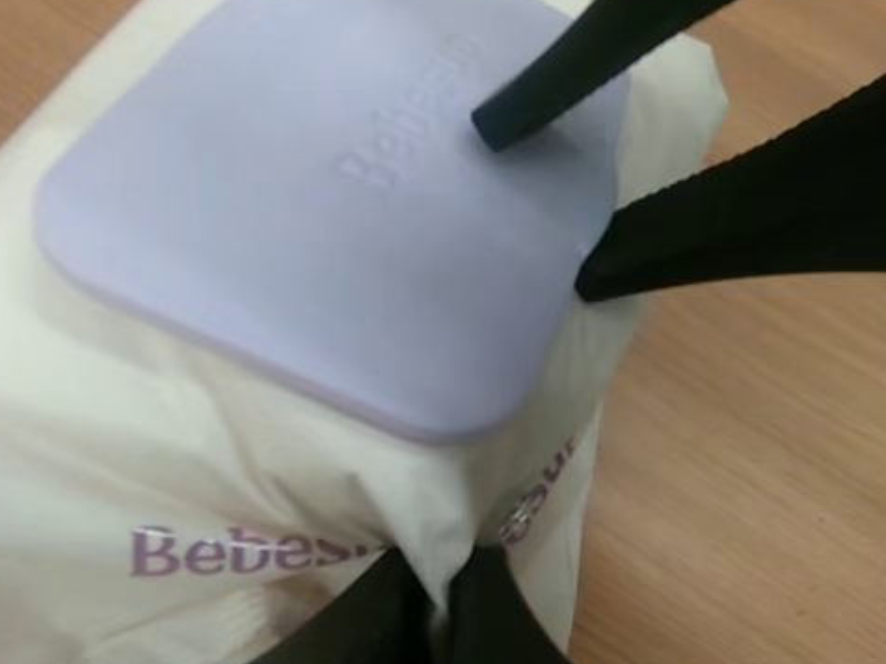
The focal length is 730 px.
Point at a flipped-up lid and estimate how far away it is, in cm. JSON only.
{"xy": [293, 199], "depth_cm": 10.8}
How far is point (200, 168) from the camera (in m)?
0.107
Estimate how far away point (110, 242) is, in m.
0.099
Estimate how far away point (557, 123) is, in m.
0.132
